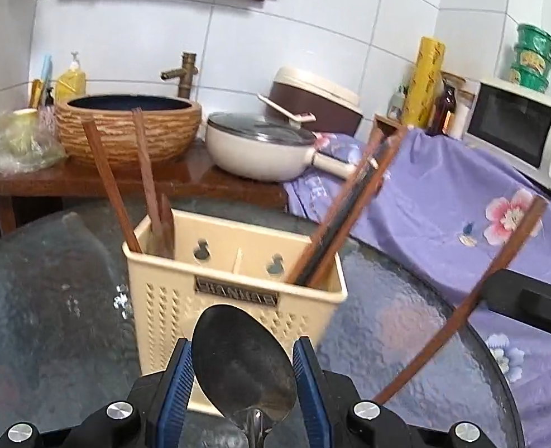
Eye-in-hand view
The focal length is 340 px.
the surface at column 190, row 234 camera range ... 10 inches.
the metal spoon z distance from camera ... 5 inches.
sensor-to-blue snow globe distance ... Can't see any blue snow globe.
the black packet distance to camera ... Black packet not visible.
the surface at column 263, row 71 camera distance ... 44 inches.
